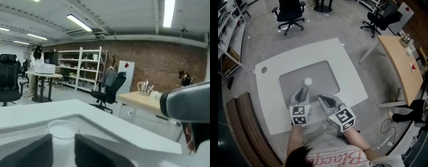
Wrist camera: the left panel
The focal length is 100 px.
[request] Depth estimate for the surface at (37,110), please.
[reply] 25.0 cm
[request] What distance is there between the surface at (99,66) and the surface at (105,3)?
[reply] 192.9 cm
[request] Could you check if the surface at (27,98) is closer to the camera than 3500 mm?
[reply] yes
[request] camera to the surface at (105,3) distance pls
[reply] 184.8 cm
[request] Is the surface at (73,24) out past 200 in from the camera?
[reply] no
